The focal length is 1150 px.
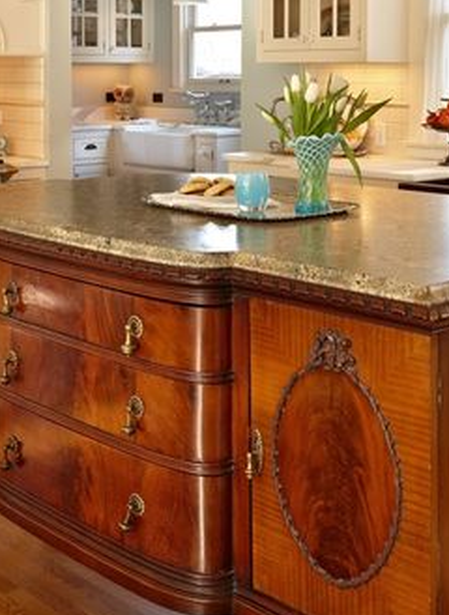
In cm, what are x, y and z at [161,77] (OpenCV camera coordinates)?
(-54, -199, 985)

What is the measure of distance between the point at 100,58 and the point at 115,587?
667 cm

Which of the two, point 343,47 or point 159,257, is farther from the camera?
point 343,47

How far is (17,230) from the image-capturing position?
277 cm

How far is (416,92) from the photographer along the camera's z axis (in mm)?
5779

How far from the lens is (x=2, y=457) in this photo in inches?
117

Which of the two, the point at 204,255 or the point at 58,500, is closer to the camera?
the point at 204,255

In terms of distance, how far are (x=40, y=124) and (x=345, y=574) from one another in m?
3.98

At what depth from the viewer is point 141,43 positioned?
9682 millimetres

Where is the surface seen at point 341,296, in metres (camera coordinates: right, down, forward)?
(0.21, -0.02, 2.06)

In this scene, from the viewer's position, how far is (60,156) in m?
5.77

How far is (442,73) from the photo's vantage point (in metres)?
5.66

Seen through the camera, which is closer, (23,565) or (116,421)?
(116,421)

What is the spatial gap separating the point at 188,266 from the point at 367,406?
0.48 meters

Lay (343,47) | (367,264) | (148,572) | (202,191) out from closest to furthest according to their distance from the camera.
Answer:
(367,264) < (148,572) < (202,191) < (343,47)

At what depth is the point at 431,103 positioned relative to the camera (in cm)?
572

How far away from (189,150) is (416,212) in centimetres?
599

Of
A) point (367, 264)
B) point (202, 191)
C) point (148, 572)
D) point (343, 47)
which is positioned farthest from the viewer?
point (343, 47)

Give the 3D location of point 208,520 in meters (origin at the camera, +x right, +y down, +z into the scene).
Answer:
(-0.03, 0.43, 2.39)

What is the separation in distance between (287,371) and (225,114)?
23.9 feet

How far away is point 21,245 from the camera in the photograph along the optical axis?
2789mm

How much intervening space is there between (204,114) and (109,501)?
7142 mm

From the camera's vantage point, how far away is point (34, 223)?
8.95 feet
